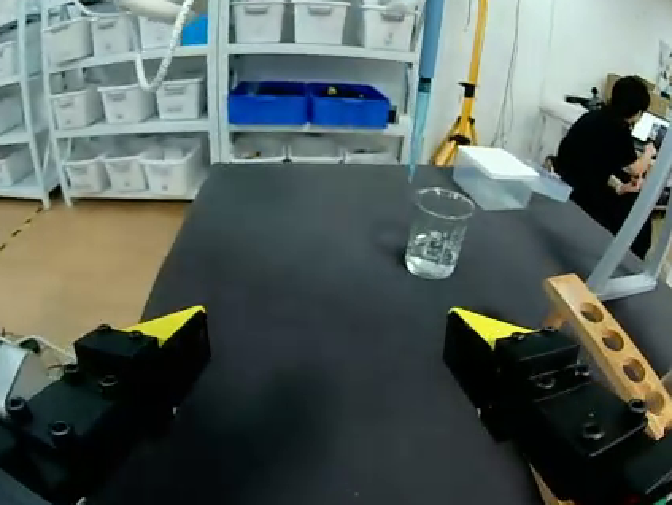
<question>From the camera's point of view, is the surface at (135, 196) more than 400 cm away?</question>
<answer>no</answer>
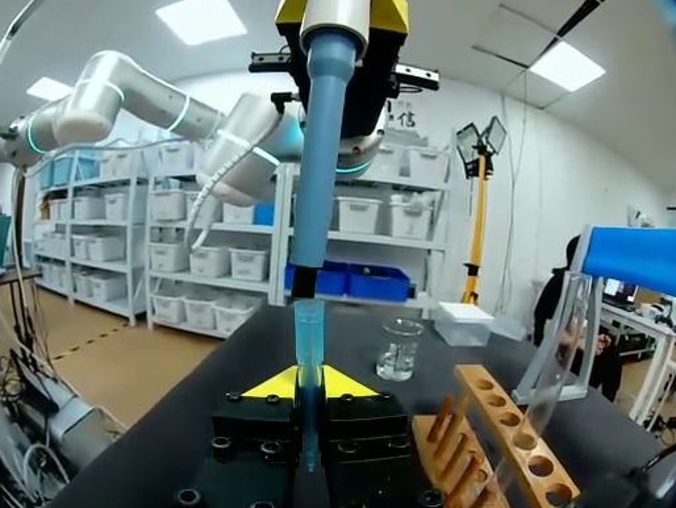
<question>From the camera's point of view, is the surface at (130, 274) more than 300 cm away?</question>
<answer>no</answer>
